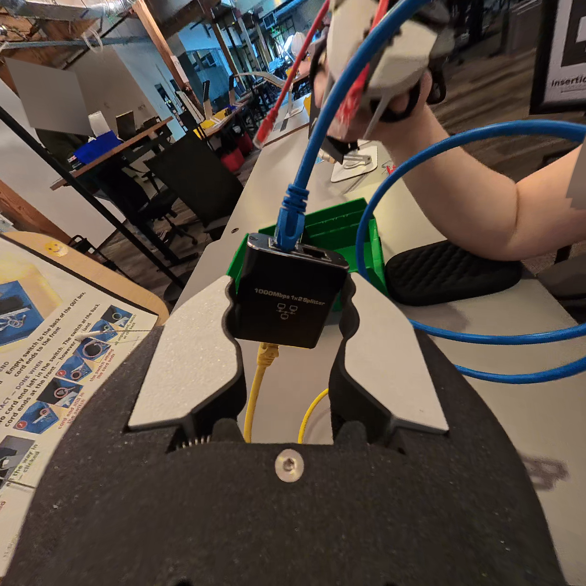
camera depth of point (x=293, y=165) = 1.22 meters.
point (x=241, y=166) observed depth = 4.58 meters.
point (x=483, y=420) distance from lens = 0.06 meters.
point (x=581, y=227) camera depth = 0.29 meters.
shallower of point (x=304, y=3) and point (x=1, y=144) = Point (x=1, y=144).
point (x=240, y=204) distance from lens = 1.16 meters.
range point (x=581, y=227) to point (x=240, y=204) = 1.10 meters.
